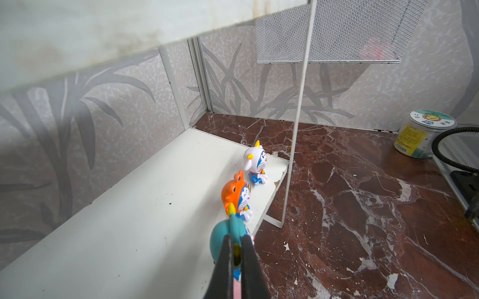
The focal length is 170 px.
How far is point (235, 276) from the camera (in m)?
0.085
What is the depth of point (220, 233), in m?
0.103
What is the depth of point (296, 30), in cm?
50.1
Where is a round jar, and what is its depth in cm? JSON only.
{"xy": [426, 122], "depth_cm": 38.8}
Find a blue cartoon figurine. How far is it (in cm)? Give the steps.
Position in the image: (255, 158)
Endpoints: (254, 144), (256, 185)
Span in pixels = √((256 - 254)² + (185 - 144)²) = 41 px
Real span ≈ 4.7 cm
Distance from the camera = focal length · real span / span in pixels = 170 · 4.7 / 41 = 19.5 cm
